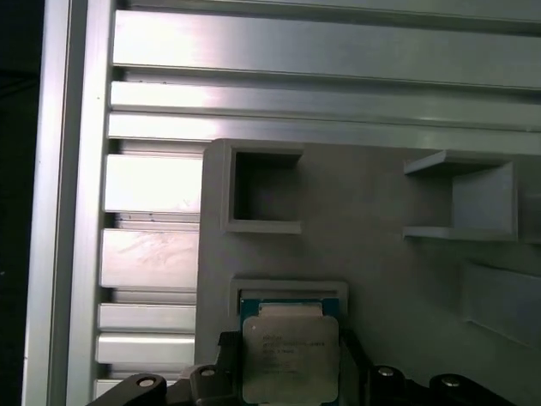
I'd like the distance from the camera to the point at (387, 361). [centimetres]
Around 17.9 cm.
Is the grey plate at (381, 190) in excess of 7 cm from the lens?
Yes.
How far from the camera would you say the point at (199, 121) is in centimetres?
Around 18.6 cm.
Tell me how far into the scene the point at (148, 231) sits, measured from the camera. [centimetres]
Around 18.2 cm.
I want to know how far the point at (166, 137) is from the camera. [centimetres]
Around 18.5 cm.
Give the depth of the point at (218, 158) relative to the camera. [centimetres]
Around 17.8 cm.
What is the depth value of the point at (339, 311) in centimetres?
Around 15.8 cm.
